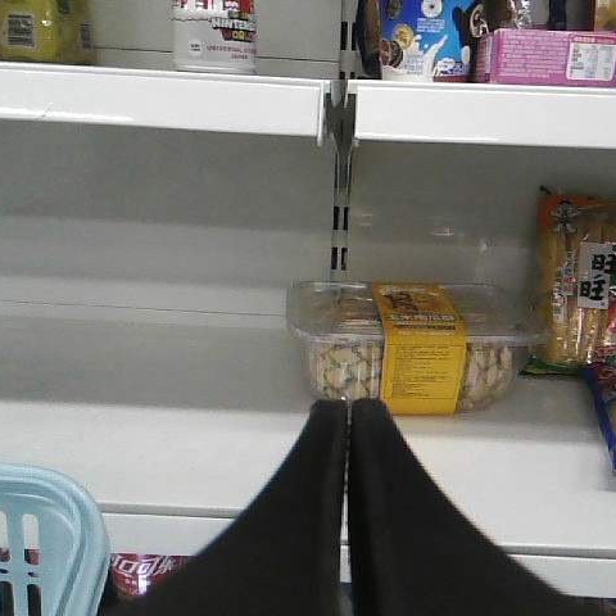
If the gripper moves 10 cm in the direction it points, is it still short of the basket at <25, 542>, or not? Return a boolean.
True
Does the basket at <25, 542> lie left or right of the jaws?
left
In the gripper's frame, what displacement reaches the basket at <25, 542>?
Left 16.5 cm / down 16.8 cm / forward 15.9 cm
